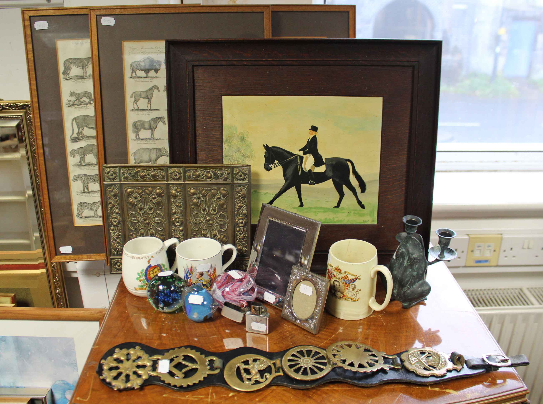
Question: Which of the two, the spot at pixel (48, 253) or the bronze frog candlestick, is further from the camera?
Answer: the spot at pixel (48, 253)

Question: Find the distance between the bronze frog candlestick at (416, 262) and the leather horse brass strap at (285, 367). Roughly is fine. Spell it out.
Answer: ten inches

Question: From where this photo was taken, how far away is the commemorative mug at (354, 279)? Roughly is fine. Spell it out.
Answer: thirty inches

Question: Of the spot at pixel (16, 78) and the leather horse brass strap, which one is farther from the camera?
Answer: the spot at pixel (16, 78)

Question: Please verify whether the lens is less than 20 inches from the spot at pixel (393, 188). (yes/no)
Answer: no

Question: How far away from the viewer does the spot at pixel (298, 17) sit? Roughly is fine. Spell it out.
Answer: thirty-seven inches

